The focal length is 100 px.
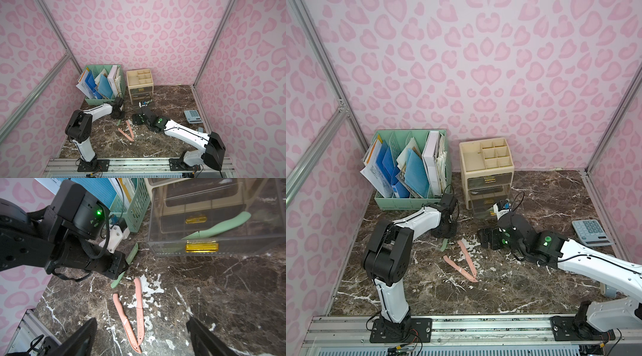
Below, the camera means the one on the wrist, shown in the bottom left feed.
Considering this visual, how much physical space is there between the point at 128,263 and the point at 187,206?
0.224 meters

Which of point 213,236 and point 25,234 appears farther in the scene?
point 213,236

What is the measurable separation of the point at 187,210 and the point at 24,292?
72.8 centimetres

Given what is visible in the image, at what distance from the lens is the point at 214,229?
20.2 cm

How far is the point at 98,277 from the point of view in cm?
39.0

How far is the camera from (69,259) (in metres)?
0.166

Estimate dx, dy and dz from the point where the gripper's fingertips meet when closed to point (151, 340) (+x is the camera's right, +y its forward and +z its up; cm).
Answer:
(2.4, 16.6, -12.8)

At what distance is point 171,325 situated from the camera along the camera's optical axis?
25.6 cm

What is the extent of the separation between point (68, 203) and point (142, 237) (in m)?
0.263

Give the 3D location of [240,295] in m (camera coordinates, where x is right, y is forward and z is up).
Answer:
(0.224, 0.227, -0.061)

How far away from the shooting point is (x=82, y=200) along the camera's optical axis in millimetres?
146

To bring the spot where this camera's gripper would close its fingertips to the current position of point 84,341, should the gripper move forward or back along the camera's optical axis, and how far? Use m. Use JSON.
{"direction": "back", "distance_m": 0.018}

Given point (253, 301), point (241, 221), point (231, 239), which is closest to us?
point (231, 239)

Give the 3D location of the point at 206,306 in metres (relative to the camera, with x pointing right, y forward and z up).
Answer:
(0.158, 0.242, -0.089)

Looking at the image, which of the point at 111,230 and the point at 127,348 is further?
the point at 127,348

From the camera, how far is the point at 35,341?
1.199ft

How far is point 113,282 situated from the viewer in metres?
0.334

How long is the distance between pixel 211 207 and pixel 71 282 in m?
0.542

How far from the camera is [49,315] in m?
0.419

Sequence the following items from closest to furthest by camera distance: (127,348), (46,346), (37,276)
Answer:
1. (127,348)
2. (46,346)
3. (37,276)

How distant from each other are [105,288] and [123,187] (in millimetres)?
318

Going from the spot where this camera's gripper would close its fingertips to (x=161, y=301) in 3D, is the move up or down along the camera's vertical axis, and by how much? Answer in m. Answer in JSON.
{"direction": "down", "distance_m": 0.039}

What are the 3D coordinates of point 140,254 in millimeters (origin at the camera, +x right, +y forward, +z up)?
(-5, 356, 43)

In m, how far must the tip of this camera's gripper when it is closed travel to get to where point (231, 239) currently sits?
0.161

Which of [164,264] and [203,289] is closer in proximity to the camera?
[203,289]

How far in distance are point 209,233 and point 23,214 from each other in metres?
0.293

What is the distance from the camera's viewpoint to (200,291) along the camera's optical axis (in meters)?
0.257
